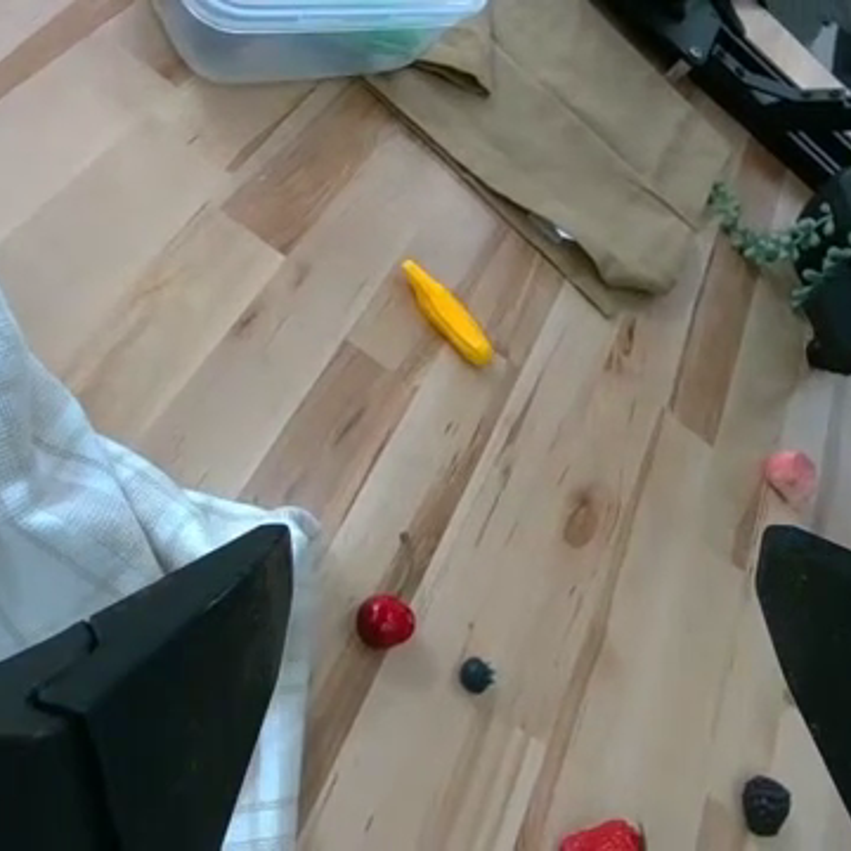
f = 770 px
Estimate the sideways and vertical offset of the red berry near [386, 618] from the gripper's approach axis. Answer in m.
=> 0.045 to the left, 0.122 down
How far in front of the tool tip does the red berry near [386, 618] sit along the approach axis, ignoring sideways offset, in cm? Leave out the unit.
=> 17.0
